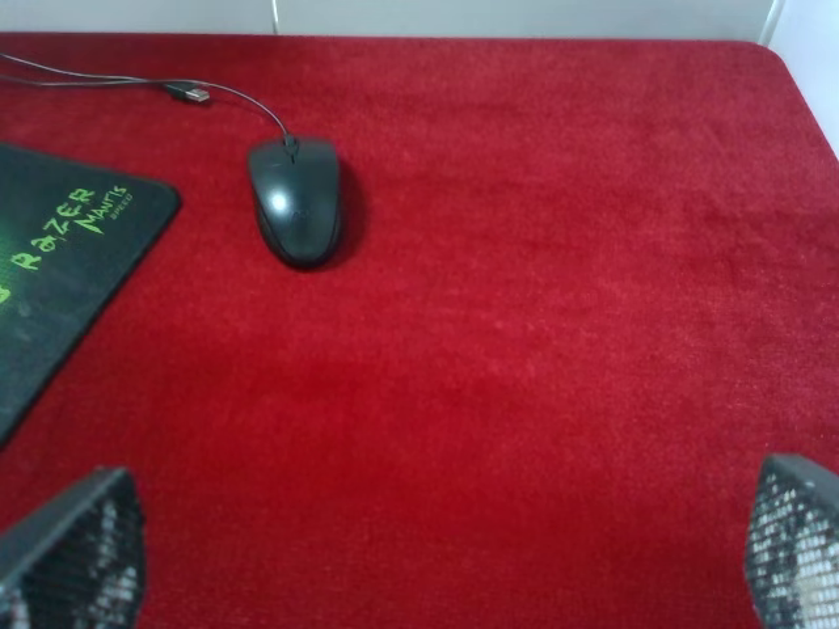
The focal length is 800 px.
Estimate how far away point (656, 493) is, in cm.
39.4
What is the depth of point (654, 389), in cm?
43.3
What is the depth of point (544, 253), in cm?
49.9
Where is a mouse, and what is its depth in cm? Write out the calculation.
Location: (298, 199)
Edge pixels: (256, 209), (339, 195)
Apparent size = √((339 - 256)² + (209 - 195)²) = 84 px
True size ≈ 5.0 cm
Distance from the camera = focal length · true size / apparent size = 800 · 5.0 / 84 = 47.6 cm
